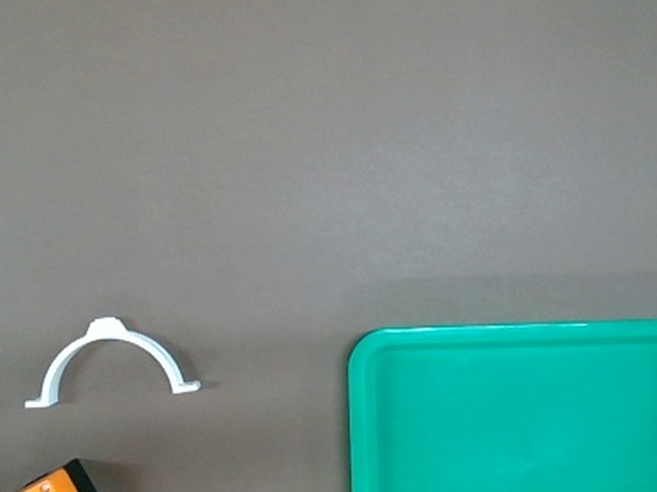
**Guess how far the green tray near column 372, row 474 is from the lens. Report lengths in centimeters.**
56.8 cm

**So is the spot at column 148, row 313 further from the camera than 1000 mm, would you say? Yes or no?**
No

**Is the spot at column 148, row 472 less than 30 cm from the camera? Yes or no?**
No

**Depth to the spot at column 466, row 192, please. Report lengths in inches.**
23.3 in

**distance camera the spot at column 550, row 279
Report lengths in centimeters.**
59.0 cm

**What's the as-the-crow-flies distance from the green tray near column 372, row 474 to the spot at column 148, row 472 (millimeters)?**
203 mm

